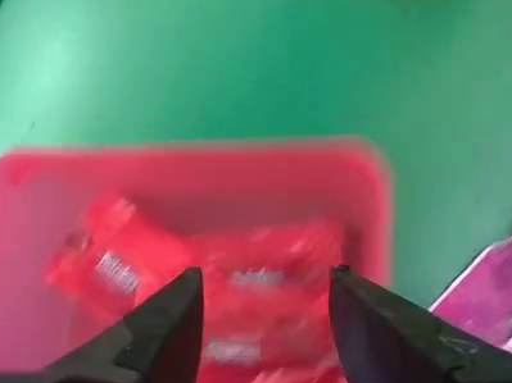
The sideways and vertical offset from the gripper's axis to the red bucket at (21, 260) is 4.6 inches left and 1.6 inches down.
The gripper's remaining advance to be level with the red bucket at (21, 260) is 3.7 inches.
